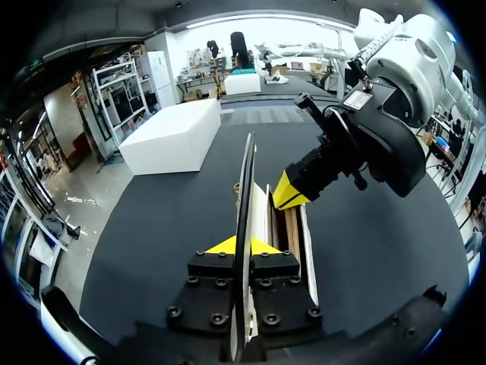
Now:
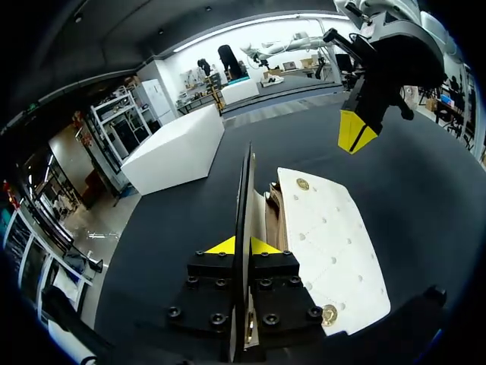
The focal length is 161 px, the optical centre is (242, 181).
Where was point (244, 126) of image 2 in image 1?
[240, 126]
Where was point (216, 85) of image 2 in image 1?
[220, 69]
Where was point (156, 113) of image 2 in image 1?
[154, 85]
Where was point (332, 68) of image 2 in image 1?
[339, 79]
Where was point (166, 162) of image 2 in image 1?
[164, 151]
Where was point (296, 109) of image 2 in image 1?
[292, 119]
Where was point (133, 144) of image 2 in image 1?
[126, 113]
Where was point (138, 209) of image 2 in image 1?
[130, 188]
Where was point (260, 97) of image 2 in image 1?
[260, 95]
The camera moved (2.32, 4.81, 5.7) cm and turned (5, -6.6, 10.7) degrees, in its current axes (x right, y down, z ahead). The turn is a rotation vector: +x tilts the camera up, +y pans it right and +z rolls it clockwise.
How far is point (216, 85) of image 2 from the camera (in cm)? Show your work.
Same point in image 1: (220, 69)
Lens distortion: too large to triangulate
Depth by eye ≈ 443.3 cm
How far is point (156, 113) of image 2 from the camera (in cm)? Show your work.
Same point in image 1: (154, 85)
Lens distortion: too large to triangulate
Depth by eye ≈ 385.1 cm
